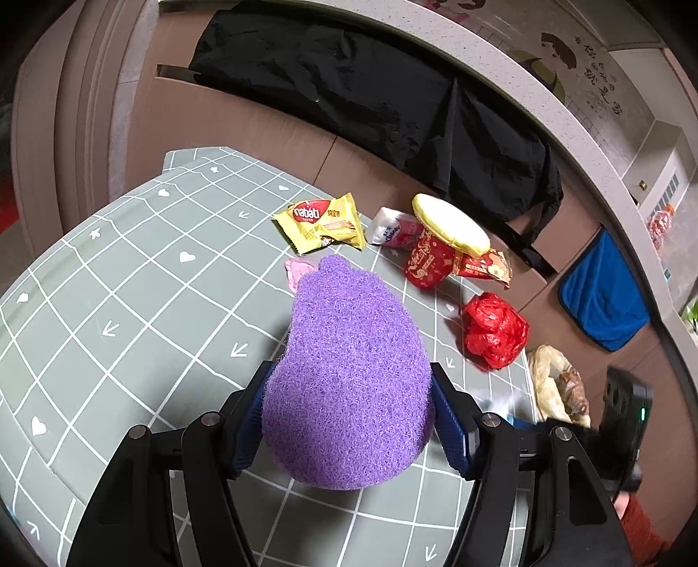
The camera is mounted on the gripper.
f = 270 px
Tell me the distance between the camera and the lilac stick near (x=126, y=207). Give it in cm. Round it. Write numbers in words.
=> can't see any lilac stick
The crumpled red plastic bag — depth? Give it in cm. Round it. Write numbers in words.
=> twenty-seven centimetres
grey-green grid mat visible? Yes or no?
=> yes
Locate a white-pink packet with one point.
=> (x=393, y=227)
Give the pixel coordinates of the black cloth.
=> (x=371, y=96)
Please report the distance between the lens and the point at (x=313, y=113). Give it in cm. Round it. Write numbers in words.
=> thirty-two centimetres
